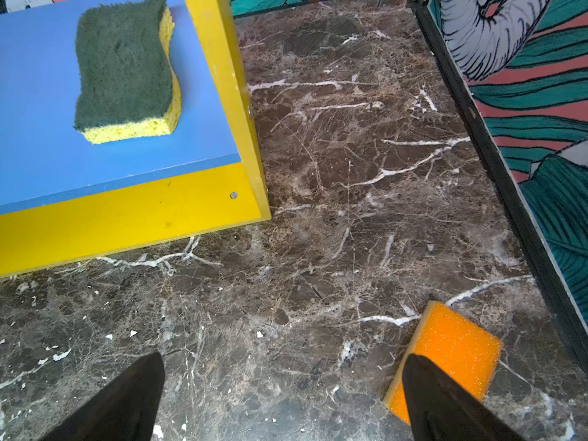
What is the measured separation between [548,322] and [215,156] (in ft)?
1.238

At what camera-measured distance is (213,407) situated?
0.254 meters

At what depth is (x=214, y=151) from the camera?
0.597 ft

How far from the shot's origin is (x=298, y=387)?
260 millimetres

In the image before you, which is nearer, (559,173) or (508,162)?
(559,173)

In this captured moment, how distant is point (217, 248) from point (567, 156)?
17.12 inches

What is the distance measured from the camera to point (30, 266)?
11.51 inches

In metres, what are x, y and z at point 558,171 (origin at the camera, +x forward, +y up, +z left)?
(0.325, 0.057, -0.326)

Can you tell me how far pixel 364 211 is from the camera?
12.61 inches

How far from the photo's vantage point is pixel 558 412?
0.829 ft

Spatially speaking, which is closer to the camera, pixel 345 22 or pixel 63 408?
pixel 63 408

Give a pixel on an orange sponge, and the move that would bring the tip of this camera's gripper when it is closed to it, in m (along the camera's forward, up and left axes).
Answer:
(458, 347), offset (0.160, -0.066, -0.170)

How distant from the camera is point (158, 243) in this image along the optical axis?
306 mm

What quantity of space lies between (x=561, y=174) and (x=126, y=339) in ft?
1.827

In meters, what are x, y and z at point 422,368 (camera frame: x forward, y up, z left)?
(0.084, -0.046, -0.043)

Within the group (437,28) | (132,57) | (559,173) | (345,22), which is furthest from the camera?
(437,28)

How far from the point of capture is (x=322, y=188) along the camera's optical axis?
0.331 metres

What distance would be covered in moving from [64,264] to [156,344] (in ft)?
0.534
